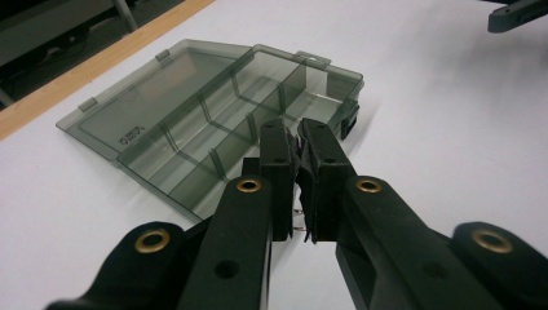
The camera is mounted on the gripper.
For the box seen at (213, 123) and pixel (222, 225), which is farther from the camera?
the box seen at (213, 123)
Where along the depth axis is pixel (153, 165), counting from the camera? Roughly is fine.
around 27 centimetres
how far is it the box seen at (213, 123) to pixel (287, 268)
Roughly is fine.
around 17 centimetres
Camera distance of pixel (438, 13)? Roughly is fine.
around 41 centimetres
